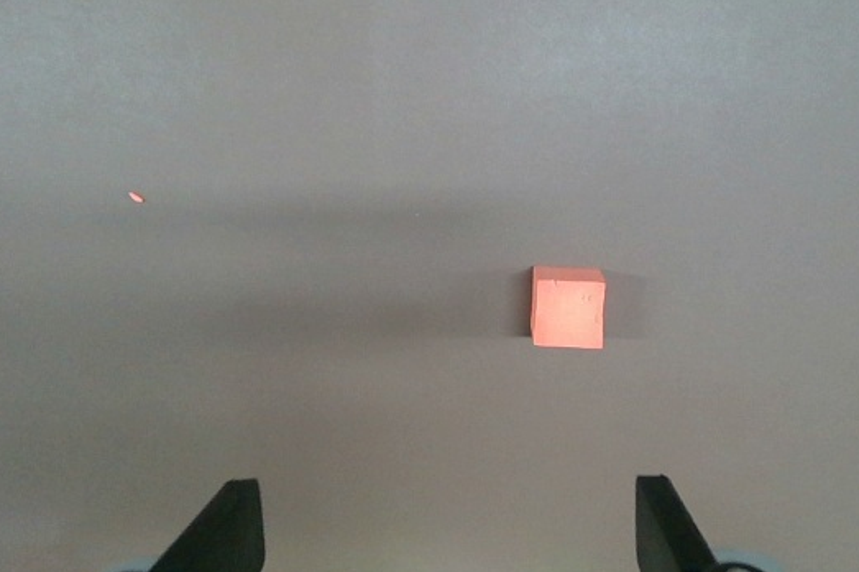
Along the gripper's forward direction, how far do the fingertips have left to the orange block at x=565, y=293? ~384 mm
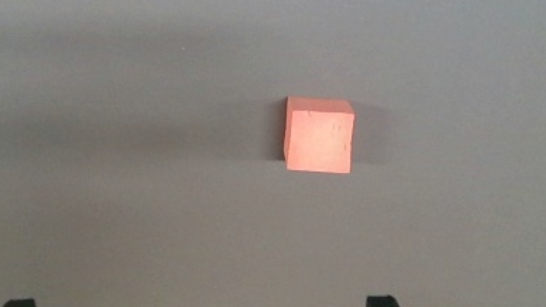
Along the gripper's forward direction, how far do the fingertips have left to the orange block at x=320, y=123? ~365 mm
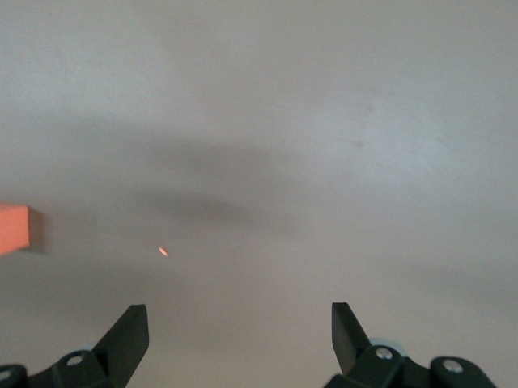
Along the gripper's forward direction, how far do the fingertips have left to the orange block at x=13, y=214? ~276 mm
